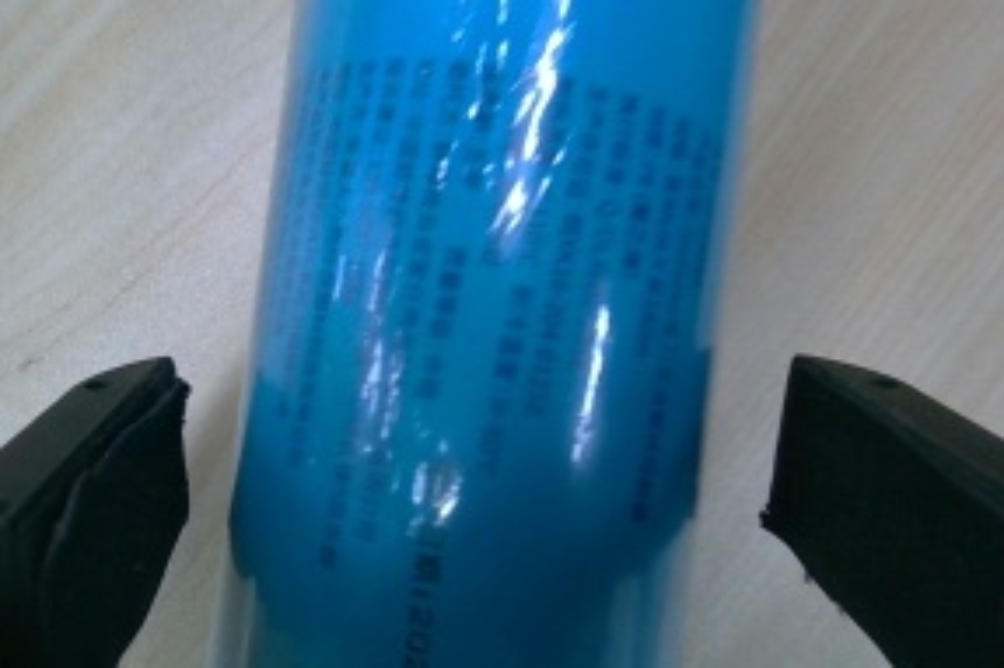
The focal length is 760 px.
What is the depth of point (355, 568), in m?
0.07
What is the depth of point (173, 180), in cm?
12.4
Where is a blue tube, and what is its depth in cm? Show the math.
Pixel: (463, 501)
Edge pixels: (256, 322), (704, 375)
Apparent span = √((704 − 256)² + (375 − 322)²) = 451 px
Real span ≈ 4.1 cm
Distance from the camera = focal length × real span ÷ apparent span = 760 × 4.1 ÷ 451 = 6.9 cm
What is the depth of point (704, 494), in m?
0.14
